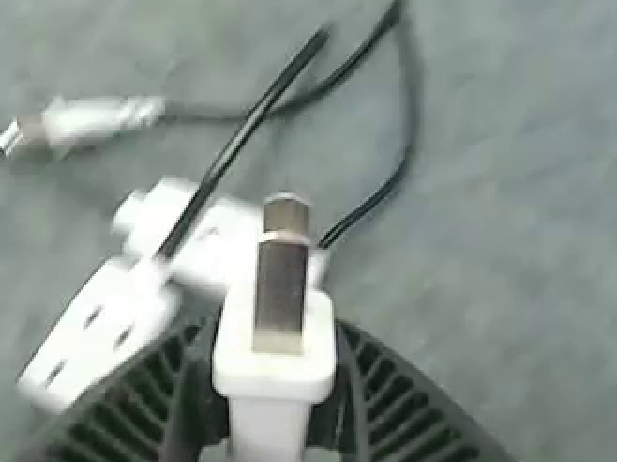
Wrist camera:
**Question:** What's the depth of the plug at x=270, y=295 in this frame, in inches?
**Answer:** Approx. 4.5 inches

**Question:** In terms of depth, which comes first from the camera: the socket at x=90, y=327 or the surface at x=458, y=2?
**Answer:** The socket at x=90, y=327

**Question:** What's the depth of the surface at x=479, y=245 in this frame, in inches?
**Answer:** Approx. 13.8 inches

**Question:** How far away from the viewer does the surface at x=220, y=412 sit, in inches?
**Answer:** Approx. 4.7 inches

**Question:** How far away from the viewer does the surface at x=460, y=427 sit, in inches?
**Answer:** Approx. 4.0 inches

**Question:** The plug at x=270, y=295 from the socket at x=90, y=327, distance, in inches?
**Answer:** Approx. 7.2 inches

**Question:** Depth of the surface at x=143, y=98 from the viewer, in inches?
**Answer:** Approx. 13.3 inches

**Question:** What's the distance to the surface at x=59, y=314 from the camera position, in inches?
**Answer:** Approx. 12.0 inches

